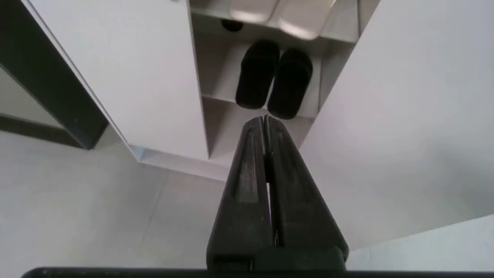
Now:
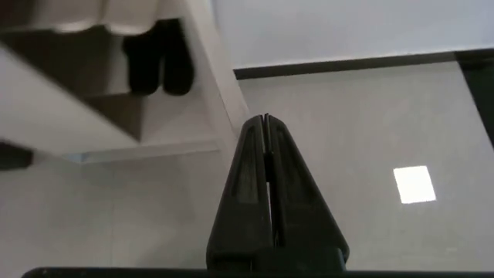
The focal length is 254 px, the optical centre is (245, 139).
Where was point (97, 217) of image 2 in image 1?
[137, 218]
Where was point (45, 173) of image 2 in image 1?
[104, 161]
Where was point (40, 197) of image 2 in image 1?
[91, 181]
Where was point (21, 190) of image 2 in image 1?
[77, 169]
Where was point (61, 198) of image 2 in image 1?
[109, 189]
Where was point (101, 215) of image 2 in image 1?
[141, 218]
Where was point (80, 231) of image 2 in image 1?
[115, 228]
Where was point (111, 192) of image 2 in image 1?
[159, 198]
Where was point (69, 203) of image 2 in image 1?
[115, 196]
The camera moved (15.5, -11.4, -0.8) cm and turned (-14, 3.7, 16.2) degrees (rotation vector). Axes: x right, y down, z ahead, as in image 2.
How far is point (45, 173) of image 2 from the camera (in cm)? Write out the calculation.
Match in image 1: (104, 161)
Lens distortion: small
Without the rotation = (104, 161) rotated by (14, -3.7, -16.2) degrees = (87, 141)
Parallax in x = 87 - 45 = 42 px
Pixels from centre = 87 - 245 = -158 px
Depth = (focal length × move right - pixels from centre × move ahead) / parallax = (254 × 15.5 - (-158) × (-0.8)) / 42 = (3937 - 126.4) / 42 = 3810.6 / 42 = 90.7 cm
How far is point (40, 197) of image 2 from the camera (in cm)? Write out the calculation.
Match in image 1: (91, 181)
Lens distortion: small
Without the rotation = (91, 181) rotated by (14, -3.7, -16.2) degrees = (83, 164)
Parallax in x = 83 - 40 = 43 px
Pixels from centre = 83 - 245 = -162 px
Depth = (focal length × move right - pixels from centre × move ahead) / parallax = (254 × 15.5 - (-162) × (-0.8)) / 43 = (3937 - 129.6) / 43 = 3807.4 / 43 = 88.5 cm
